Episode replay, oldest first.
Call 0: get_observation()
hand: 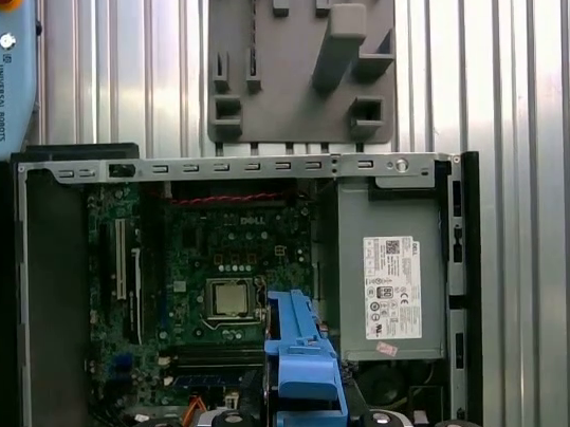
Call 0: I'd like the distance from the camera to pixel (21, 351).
Pixel (21, 351) sits about 29.7cm away.
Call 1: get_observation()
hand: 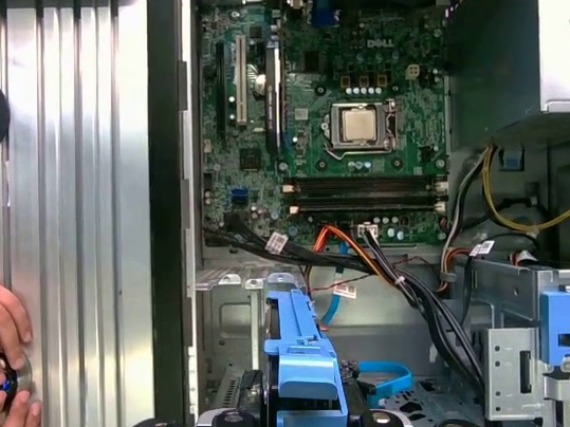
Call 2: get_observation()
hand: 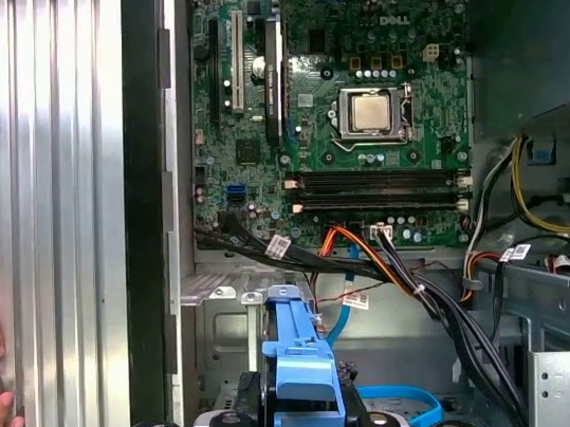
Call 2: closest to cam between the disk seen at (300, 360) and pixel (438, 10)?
The nearer one is the disk seen at (300, 360).
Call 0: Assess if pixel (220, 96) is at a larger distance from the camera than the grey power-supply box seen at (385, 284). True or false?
True.
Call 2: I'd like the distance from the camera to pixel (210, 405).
Somewhere near 37.3cm.
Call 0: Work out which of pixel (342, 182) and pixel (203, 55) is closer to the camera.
It looks like pixel (342, 182) is nearer.
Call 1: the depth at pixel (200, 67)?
42.2cm.
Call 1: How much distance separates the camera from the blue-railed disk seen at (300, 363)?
Maybe 13.4cm.
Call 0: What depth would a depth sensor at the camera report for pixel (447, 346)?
Somewhere near 31.3cm.
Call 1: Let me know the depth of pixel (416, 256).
The depth is 42.8cm.
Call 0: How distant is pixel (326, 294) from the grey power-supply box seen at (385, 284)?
Straight line: 10.6cm.
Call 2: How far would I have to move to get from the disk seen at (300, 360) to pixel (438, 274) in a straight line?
Close to 29.1cm.
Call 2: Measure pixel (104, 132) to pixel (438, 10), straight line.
Around 32.4cm, point to point.
